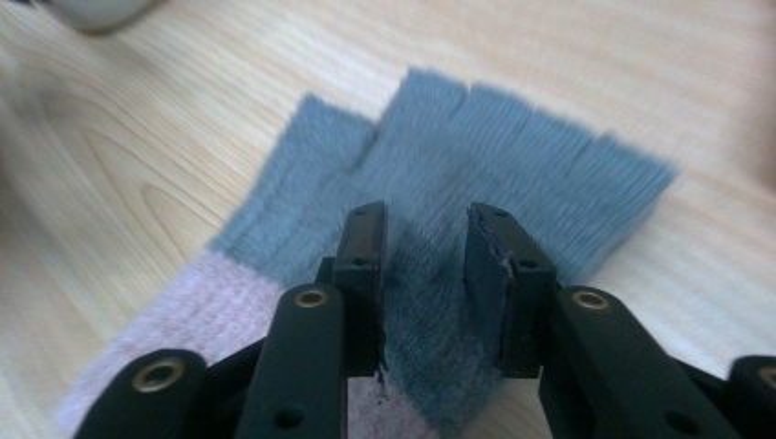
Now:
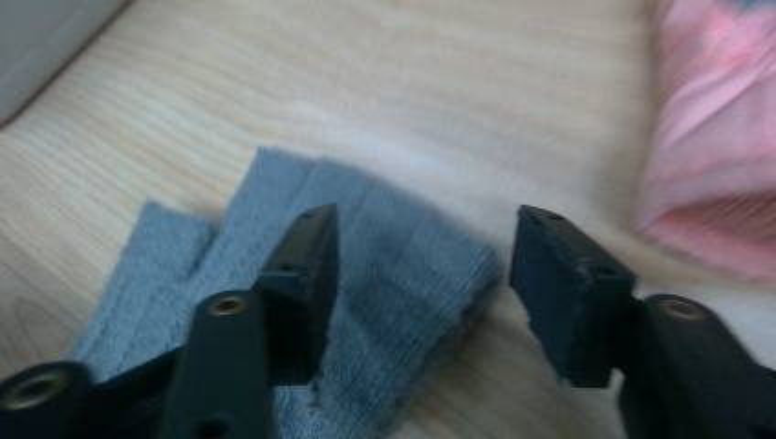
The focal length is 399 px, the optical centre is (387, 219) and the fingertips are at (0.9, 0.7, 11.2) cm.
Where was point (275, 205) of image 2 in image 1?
[436, 118]
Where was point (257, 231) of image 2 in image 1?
[422, 136]
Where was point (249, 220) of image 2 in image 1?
[411, 128]
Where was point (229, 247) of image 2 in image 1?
[395, 149]
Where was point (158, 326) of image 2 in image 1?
[327, 209]
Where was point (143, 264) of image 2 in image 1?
[306, 151]
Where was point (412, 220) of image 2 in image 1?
[582, 140]
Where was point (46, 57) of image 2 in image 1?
out of view
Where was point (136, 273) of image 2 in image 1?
[299, 158]
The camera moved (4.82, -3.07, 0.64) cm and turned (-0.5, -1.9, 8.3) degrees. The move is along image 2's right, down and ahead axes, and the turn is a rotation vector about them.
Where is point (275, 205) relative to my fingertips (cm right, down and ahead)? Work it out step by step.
In image 1: (436, 118)
Lens distortion: small
Without the rotation = (436, 118) rotated by (0.5, 1.9, -8.3) degrees = (434, 107)
Disparity in x = 434 - 275 = 159 px
Pixels from centre = 434 - 387 = 47 px
Depth = (focal length * move right - pixels from centre * move ahead) / disparity = (399 * 4.82 - 47 * 0.64) / 159 = (1923.18 - 30.08) / 159 = 1893.1 / 159 = 11.9 cm
Right of the camera = (x - centre x) * depth / focal length = (275 - 387) * 11.9 / 399 = -3.3 cm
Down from the camera = (y - centre y) * depth / focal length = (205 - 219) * 11.9 / 399 = -0.4 cm
Offset = (right, down, depth) - fingertips = (-3.3, -0.4, 11.9) - (0.9, 0.7, 11.2) = (-4.2, -1.1, 0.7) cm
Between the fingers? maybe
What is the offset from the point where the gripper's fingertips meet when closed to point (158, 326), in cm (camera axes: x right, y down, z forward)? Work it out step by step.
In image 1: (327, 209)
Lens distortion: small
Without the rotation = (327, 209) rotated by (0.5, 1.9, -8.3) degrees = (339, 213)
Disparity in x = 339 - 158 = 181 px
Pixels from centre = 339 - 387 = -48 px
Depth = (focal length * move right - pixels from centre * move ahead) / disparity = (399 * 4.82 - (-48) * 0.64) / 181 = (1923.18 - (-30.72)) / 181 = 1953.9 / 181 = 10.8 cm
Right of the camera = (x - centre x) * depth / focal length = (158 - 387) * 10.8 / 399 = -6.2 cm
Down from the camera = (y - centre y) * depth / focal length = (326 - 219) * 10.8 / 399 = 2.9 cm
Offset = (right, down, depth) - fingertips = (-6.2, 2.9, 10.8) - (0.9, 0.7, 11.2) = (-7.1, 2.2, -0.4) cm
Between the fingers? no
